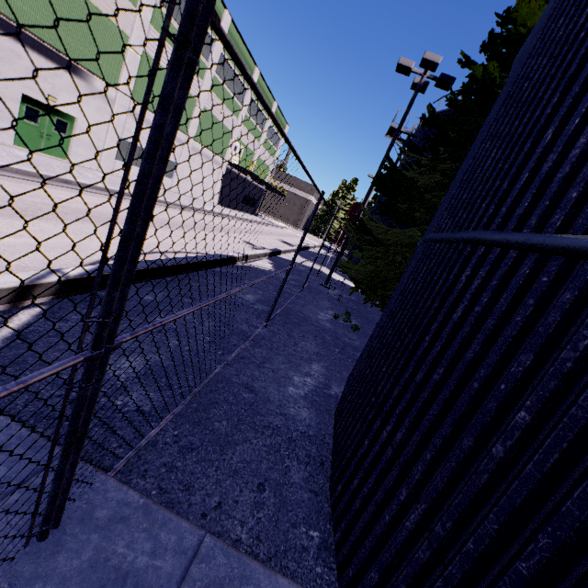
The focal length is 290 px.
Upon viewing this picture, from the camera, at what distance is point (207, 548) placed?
6.83 feet

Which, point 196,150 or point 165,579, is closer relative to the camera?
point 165,579

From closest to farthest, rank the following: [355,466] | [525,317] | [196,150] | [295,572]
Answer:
[525,317] → [295,572] → [355,466] → [196,150]

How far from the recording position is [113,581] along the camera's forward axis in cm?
174

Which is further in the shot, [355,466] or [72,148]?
[72,148]

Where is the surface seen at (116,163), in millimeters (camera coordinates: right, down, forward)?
(-12434, -9092, 20562)

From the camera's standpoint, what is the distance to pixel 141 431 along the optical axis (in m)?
2.90

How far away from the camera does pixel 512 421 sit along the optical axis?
1.52m

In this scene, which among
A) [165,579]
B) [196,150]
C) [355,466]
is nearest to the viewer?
[165,579]

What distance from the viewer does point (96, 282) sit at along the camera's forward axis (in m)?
1.30

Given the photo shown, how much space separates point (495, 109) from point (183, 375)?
18.1ft

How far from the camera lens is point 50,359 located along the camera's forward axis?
11.2ft

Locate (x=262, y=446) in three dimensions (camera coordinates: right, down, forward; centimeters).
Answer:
(-36, 174, 337)

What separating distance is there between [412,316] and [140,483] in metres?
2.96

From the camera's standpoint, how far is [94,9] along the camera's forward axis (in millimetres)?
15203

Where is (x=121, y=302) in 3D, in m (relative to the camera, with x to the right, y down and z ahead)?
(-0.86, 0.04, 1.47)

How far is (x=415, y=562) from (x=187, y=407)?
262 centimetres

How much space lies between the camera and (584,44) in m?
2.19

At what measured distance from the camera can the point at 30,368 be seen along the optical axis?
3.17m

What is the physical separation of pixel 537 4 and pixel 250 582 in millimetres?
14780

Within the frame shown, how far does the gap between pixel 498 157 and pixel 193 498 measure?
4.18m

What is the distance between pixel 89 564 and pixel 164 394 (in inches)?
71.1

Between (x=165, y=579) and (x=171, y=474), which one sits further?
(x=171, y=474)
